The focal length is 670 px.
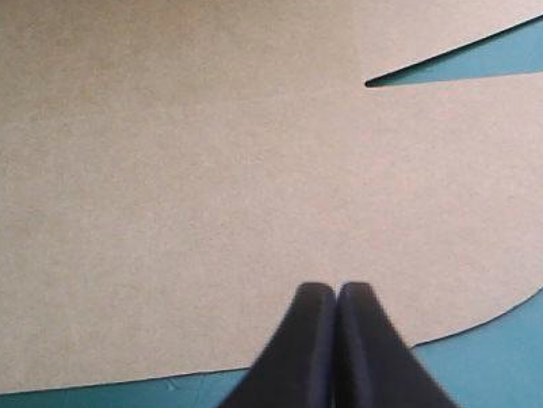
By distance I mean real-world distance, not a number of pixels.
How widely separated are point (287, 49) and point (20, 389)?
6.02 inches

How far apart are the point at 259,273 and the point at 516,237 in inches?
3.58

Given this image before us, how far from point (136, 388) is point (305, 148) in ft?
0.328

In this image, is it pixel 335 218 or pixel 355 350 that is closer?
pixel 355 350

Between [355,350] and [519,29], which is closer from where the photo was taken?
[355,350]

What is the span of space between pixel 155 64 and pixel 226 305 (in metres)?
0.101

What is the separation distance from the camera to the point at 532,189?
0.236m

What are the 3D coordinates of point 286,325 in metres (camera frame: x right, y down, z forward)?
(0.002, 0.018, 0.102)

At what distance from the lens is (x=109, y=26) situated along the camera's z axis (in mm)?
276

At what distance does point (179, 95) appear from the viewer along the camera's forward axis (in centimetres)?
26.2

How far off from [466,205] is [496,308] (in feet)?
0.122

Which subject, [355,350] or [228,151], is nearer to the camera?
[355,350]

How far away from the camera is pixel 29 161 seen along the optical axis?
257 millimetres

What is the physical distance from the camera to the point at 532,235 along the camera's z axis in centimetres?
23.0

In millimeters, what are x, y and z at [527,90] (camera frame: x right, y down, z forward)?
(98, -44, 249)

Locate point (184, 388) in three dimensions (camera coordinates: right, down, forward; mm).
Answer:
(-28, 59, 226)

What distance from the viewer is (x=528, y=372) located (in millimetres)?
216

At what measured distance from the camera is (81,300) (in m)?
0.239

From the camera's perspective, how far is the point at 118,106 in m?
0.263

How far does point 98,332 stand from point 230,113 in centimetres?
9.1

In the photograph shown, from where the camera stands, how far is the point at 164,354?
0.230 meters
